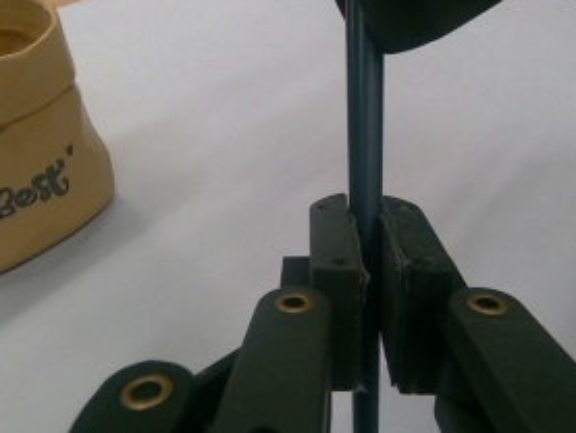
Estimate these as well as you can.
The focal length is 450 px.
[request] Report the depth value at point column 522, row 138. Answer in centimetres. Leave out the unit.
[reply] 24.0
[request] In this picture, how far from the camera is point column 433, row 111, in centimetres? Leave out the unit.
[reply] 25.7
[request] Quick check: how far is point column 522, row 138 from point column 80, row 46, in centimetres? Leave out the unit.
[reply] 28.0
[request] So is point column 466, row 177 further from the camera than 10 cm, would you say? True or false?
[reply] true
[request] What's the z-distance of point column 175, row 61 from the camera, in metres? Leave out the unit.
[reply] 0.292
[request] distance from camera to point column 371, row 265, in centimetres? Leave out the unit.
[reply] 9.2
